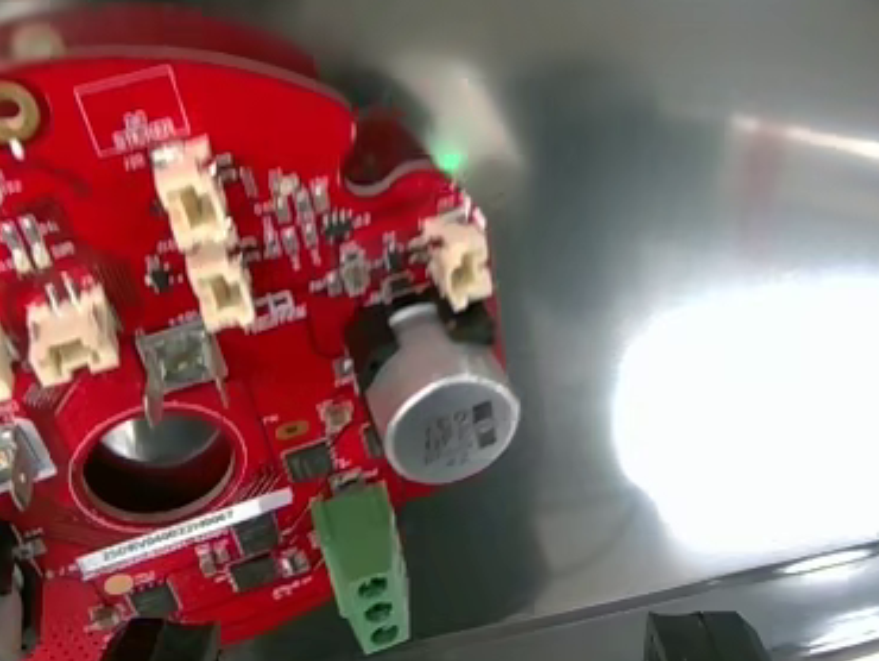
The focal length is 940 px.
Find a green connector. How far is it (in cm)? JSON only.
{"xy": [362, 555], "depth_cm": 11.9}
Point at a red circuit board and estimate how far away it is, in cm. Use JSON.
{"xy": [300, 186], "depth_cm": 10.2}
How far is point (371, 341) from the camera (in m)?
0.108
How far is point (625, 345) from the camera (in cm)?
14.1
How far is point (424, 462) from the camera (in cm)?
10.5
